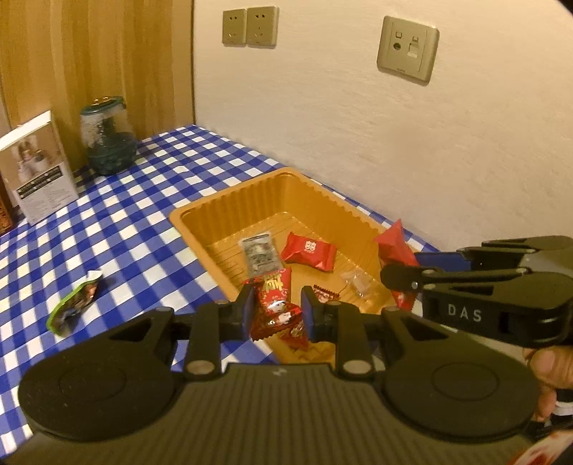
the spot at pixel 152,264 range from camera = 13.5 in
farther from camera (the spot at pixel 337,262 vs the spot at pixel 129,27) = the spot at pixel 129,27
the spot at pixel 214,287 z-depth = 12.8 in
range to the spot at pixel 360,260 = 14.1 in
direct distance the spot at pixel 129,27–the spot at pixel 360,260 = 27.5 in
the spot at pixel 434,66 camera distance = 10.7 in
